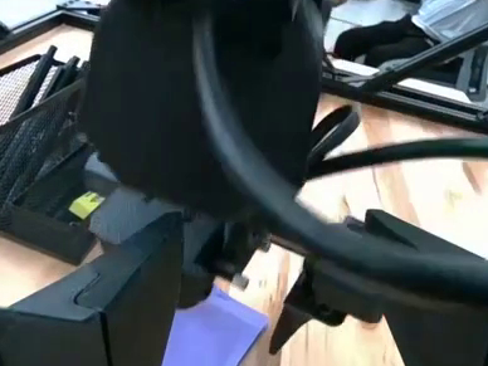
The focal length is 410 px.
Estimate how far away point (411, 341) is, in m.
0.08
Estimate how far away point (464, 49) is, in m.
0.58
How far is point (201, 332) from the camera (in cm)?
28.0
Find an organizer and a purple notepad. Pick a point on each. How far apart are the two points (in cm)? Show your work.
Organizer: pixel (3, 151), depth ≈ 26.9 cm
Purple notepad: pixel (218, 327), depth ≈ 28.5 cm
Difference in the image plane ≈ 18.8 cm
Depth difference = 28.5 − 26.9 = 1.6 cm
Straight-line distance = √(difference in the image plane² + depth difference²) = √(18.8² + 1.6²) = 18.9 cm
